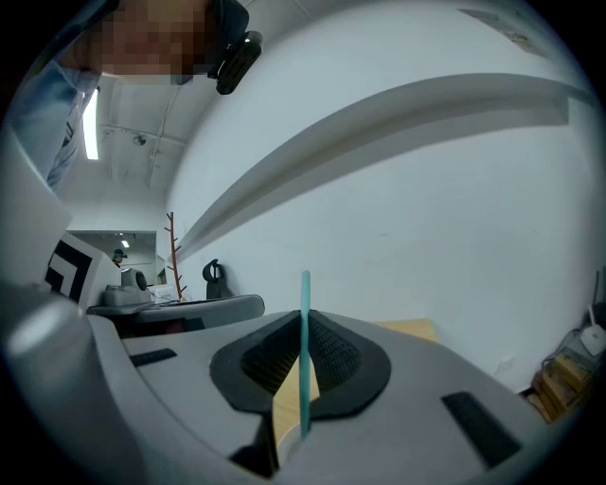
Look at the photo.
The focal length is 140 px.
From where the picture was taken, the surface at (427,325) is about 34.7 centimetres away.
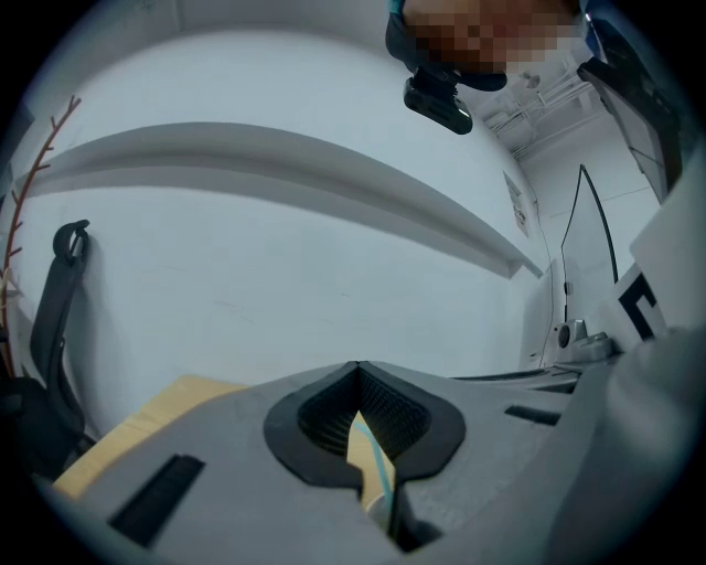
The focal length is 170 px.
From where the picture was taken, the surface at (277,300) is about 49.1 centimetres away.
